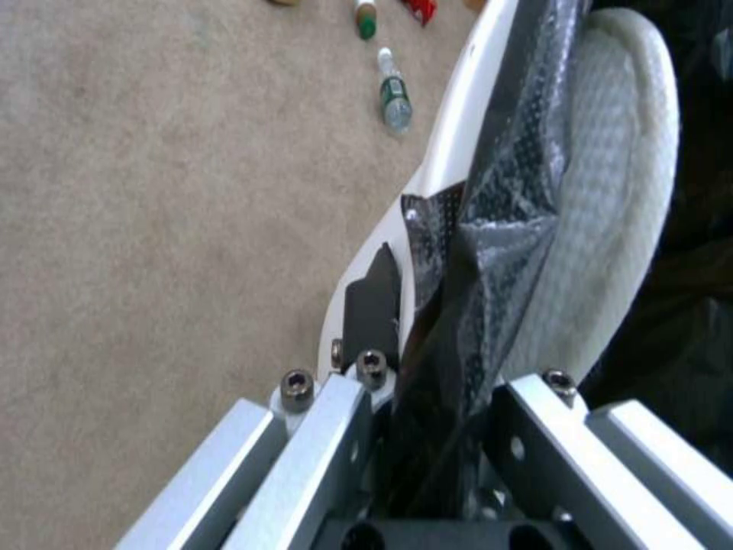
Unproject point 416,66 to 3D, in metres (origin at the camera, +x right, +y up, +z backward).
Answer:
(0.131, 0.397, -0.958)

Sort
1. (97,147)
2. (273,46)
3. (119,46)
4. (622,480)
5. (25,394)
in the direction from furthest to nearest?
(273,46) > (119,46) > (97,147) > (25,394) > (622,480)

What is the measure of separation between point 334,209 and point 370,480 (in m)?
0.57

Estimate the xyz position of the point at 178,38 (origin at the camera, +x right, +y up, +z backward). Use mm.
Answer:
(-327, 308, -649)

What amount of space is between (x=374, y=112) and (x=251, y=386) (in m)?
0.52

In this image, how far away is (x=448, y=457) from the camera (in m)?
0.09

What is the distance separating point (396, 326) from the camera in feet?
0.36

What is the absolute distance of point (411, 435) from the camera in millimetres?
92

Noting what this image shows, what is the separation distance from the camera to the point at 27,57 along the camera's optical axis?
517mm

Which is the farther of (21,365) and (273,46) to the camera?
(273,46)

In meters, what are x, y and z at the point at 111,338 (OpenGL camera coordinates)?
(-0.296, -0.057, -0.434)

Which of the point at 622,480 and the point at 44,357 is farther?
the point at 44,357

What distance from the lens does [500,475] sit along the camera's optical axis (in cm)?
9.2

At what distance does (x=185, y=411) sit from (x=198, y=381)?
30mm

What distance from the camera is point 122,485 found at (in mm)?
387

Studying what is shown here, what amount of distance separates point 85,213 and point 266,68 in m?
0.38

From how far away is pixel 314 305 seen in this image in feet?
1.85

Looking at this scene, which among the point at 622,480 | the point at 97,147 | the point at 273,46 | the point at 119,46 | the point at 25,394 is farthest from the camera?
the point at 273,46

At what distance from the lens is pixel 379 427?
0.321 feet

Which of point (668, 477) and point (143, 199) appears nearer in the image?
point (668, 477)

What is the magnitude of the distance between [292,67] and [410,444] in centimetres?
75.8

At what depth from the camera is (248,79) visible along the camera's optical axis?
68.7cm

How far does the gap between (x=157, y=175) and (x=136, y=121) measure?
0.258 ft
